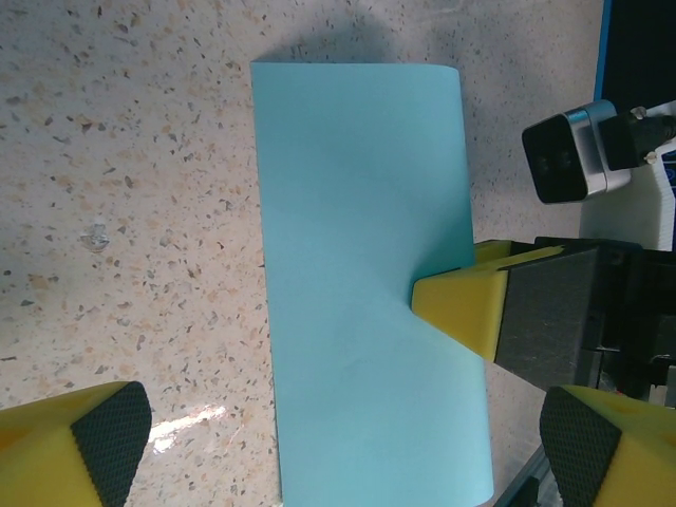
Prompt: Could you tell me the side and height adjustment to line the gripper up with the blue paper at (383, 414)?
Response: That's 18 mm right and 73 mm down.

Prompt: Advance the TCP 100 mm along its approach direction: would it remain short of the blue paper? Return a boolean.
Response: False

